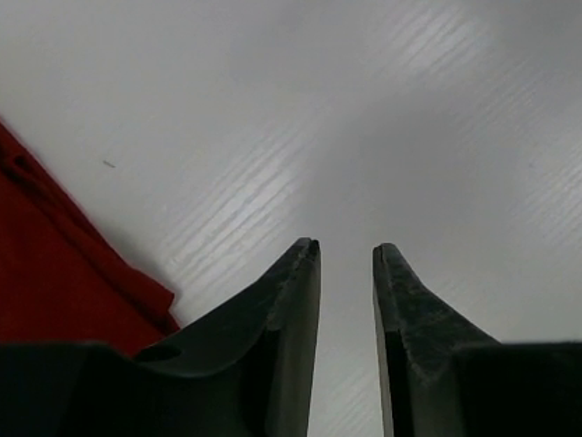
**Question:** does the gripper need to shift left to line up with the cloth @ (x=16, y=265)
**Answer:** yes

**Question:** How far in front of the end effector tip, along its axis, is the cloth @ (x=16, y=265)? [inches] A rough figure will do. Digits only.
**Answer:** 2

